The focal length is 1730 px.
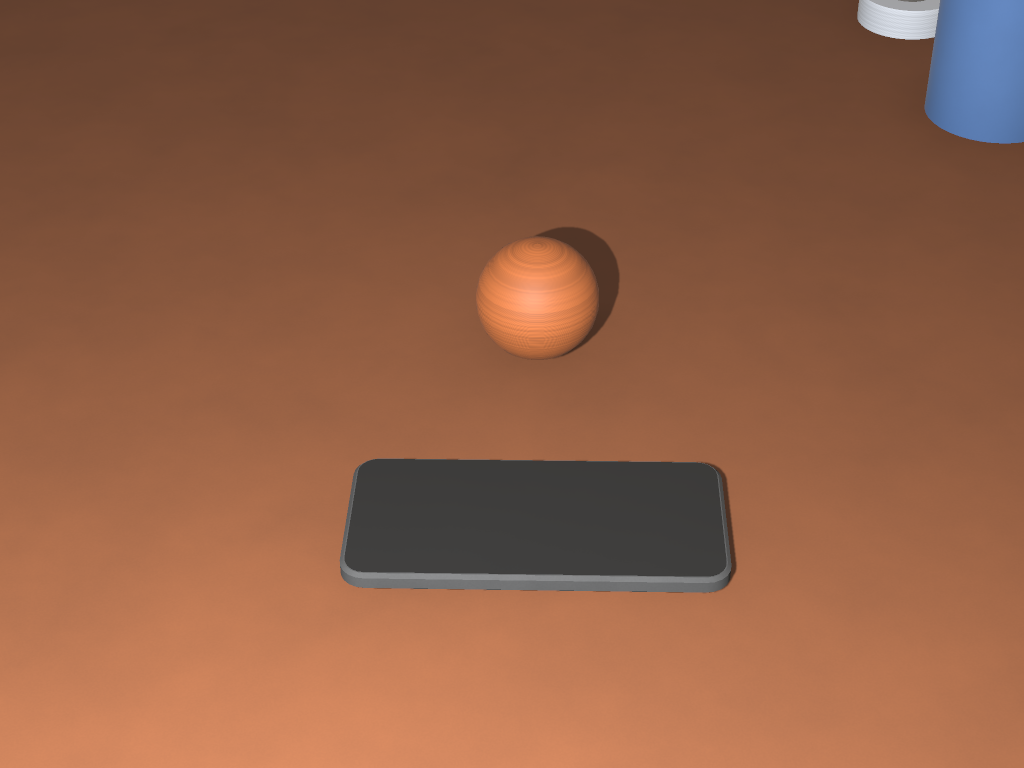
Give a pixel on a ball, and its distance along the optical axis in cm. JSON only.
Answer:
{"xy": [537, 298], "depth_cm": 76.4}

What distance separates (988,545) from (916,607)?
0.051m

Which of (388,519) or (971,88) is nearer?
(388,519)

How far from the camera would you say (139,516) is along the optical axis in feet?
2.341

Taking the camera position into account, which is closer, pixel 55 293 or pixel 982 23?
pixel 55 293

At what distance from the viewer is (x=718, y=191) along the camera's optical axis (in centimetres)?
92.7

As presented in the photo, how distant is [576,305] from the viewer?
0.770m

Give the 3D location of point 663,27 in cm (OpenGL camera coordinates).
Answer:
(9.6, 22.6, -109.6)

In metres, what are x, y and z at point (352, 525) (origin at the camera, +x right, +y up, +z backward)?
(-0.064, -0.057, -0.695)

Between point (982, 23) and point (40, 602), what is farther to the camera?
point (982, 23)

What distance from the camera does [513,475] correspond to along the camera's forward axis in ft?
2.363

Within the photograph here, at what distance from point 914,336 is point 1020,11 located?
0.222 m

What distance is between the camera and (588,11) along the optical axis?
111.7 centimetres

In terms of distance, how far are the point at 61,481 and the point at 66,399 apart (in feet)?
0.195

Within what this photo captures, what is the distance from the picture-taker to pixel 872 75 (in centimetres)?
103.8

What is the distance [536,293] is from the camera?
76.4 centimetres

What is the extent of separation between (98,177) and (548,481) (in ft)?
1.200

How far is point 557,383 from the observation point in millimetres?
787
